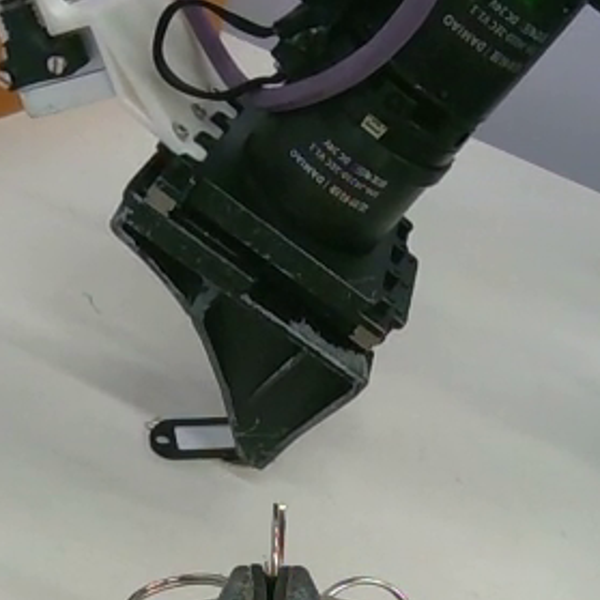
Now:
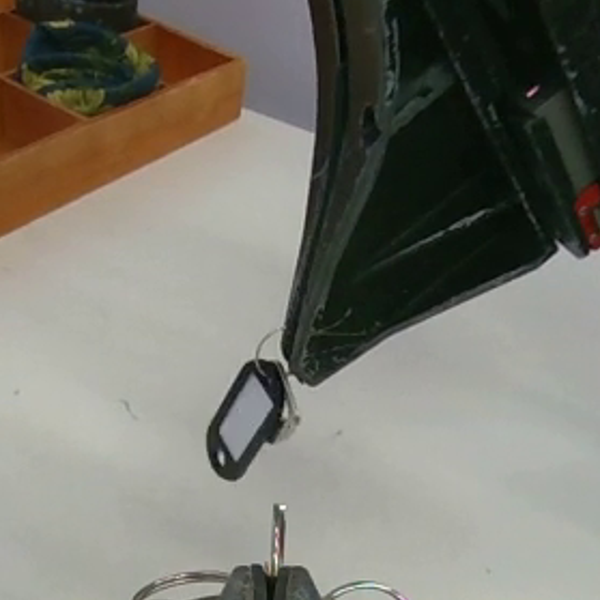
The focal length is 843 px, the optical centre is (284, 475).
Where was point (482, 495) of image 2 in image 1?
[452, 408]
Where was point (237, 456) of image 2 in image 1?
moved
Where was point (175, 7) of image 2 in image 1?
out of view
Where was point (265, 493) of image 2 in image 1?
hidden
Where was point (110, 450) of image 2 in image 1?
[71, 339]
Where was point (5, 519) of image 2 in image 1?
out of view
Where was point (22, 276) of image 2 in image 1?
out of view
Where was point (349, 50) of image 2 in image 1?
moved
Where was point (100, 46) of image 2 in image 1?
out of view
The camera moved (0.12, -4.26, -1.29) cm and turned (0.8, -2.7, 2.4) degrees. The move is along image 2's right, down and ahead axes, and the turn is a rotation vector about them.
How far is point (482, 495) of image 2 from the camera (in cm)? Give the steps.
Match in image 1: (452, 408)
Lens distortion: small
Corrected for the turn = (452, 408) rotated by (-0.8, 2.7, -2.4) degrees = (491, 411)
Parallax in y = 411 - 495 = -84 px
Pixels from centre = 411 - 475 = -64 px
Depth = (focal length · move down - pixels from centre · move ahead) / parallax = (843 · (-4.26) - (-64) · (-1.29)) / (-84) = (-3591.18 - 82.56) / (-84) = -3673.74 / (-84) = 43.7 cm
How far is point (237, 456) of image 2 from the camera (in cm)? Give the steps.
Match in image 1: it moved, so can't triangulate
Depth by eye ≈ 25.4 cm
